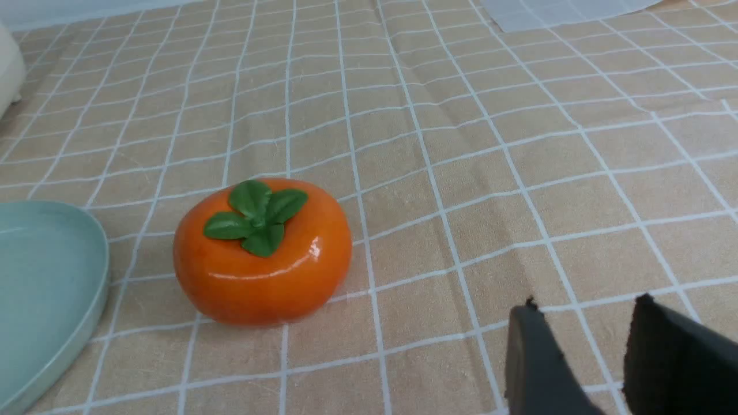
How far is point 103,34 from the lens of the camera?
63.1 centimetres

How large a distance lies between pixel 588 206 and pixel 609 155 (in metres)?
0.05

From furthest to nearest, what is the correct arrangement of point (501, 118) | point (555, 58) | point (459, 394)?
point (555, 58), point (501, 118), point (459, 394)

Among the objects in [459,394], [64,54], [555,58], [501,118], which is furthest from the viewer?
[64,54]

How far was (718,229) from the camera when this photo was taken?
28.0 centimetres

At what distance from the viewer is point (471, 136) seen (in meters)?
0.37

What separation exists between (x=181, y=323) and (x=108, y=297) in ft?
0.19

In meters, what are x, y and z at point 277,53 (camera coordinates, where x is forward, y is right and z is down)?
(0.522, -0.102, -0.162)

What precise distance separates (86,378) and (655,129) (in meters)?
0.37

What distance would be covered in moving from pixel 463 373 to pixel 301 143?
225 millimetres

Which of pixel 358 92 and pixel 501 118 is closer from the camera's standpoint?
pixel 501 118

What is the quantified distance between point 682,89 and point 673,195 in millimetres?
121

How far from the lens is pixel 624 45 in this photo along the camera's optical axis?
43.5cm

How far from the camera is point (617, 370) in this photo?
23.0 centimetres

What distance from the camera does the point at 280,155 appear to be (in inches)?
15.33

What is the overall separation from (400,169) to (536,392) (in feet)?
0.93

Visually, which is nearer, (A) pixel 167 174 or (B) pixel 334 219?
(B) pixel 334 219

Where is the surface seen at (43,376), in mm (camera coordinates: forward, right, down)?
(251, -161, 76)

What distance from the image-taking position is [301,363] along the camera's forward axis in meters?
0.26

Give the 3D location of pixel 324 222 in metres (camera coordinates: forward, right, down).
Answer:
(0.256, -0.027, 0.003)

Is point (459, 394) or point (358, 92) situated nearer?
point (459, 394)

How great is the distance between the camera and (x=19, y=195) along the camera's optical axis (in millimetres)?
397

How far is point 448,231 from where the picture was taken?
0.31 m
